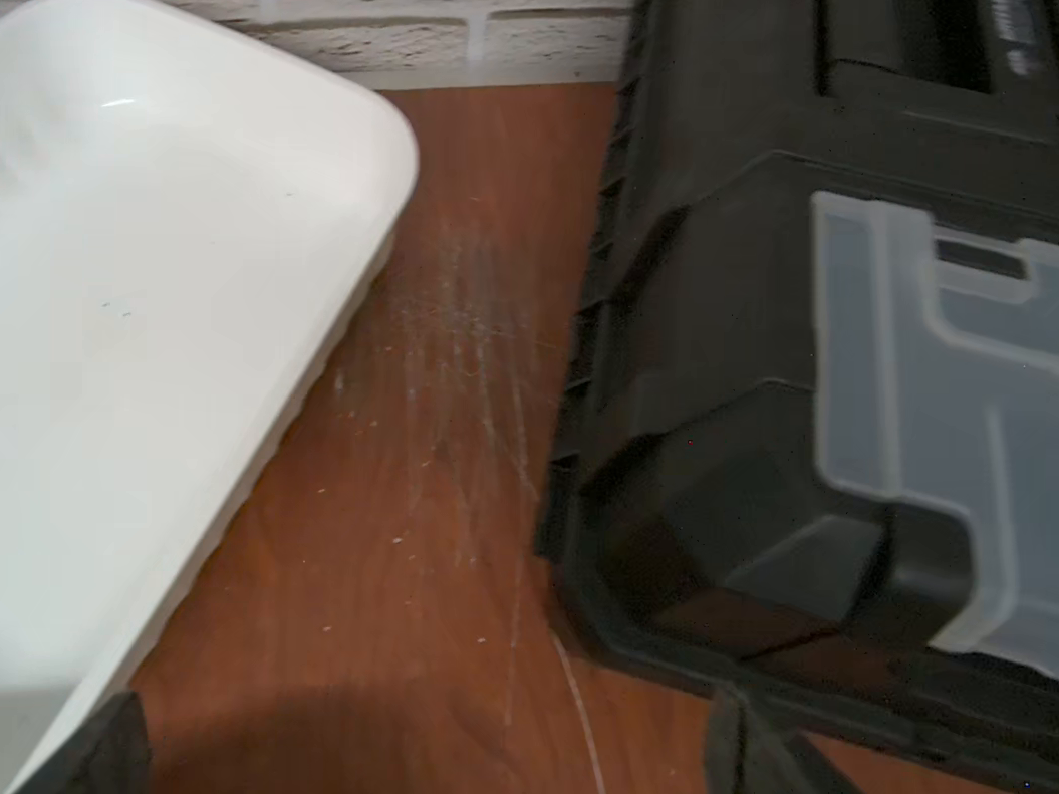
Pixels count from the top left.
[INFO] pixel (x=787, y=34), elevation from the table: 17.1 cm.
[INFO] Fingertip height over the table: 20.4 cm.
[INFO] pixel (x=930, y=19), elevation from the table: 15.4 cm.
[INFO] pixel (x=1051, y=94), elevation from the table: 16.8 cm.
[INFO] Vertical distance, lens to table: 31.2 cm.
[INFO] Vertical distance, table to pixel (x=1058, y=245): 17.1 cm.
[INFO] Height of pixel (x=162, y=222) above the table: 0.0 cm.
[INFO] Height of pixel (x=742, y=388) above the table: 16.9 cm.
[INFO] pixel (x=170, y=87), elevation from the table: 1.6 cm.
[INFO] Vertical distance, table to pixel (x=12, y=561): 0.0 cm.
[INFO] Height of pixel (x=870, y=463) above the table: 17.4 cm.
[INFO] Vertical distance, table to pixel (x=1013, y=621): 16.8 cm.
